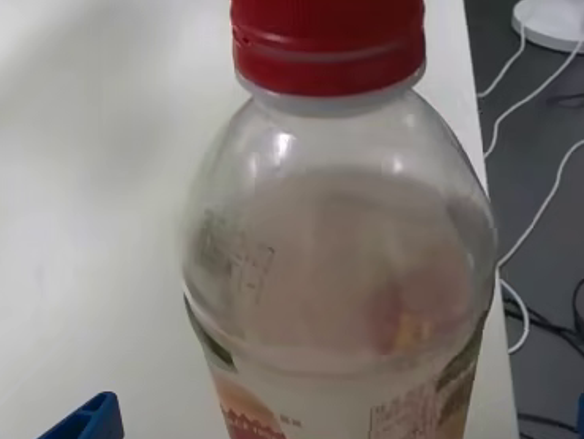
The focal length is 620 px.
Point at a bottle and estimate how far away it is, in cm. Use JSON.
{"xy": [339, 271], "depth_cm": 10.8}
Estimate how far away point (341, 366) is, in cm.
11.4
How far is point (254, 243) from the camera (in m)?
0.108
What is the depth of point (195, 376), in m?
0.282
